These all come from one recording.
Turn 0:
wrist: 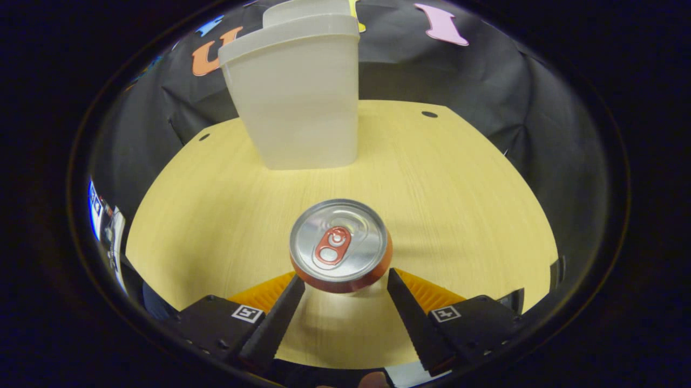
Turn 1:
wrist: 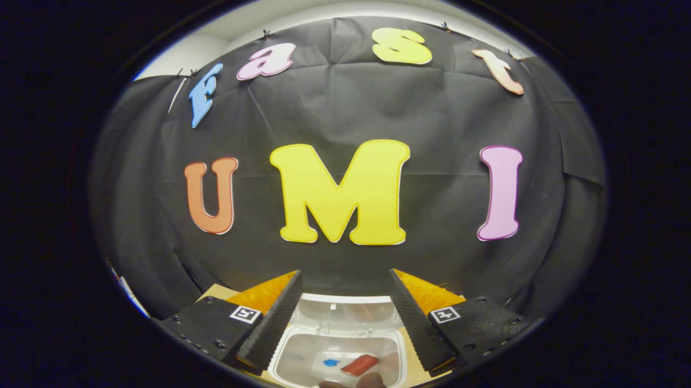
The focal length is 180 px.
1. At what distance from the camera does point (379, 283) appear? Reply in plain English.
Somewhere near 43.5cm.
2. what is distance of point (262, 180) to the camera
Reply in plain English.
It's roughly 41.0cm from the lens.
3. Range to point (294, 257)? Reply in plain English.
45.1cm, roughly.
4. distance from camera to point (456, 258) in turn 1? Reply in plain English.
Estimated at 38.6cm.
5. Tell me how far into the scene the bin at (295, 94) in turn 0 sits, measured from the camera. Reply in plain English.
Maybe 16.8cm.
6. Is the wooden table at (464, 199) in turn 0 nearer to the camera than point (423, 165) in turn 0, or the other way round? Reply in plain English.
Looks like the wooden table at (464, 199) in turn 0.
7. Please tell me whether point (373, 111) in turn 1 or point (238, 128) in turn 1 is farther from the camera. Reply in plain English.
I'd go with point (238, 128) in turn 1.
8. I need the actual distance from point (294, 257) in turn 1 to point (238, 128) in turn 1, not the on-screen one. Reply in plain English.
My estimate is 45.1cm.
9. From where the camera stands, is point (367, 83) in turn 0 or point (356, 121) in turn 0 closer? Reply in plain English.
Pretty sure it's point (356, 121) in turn 0.
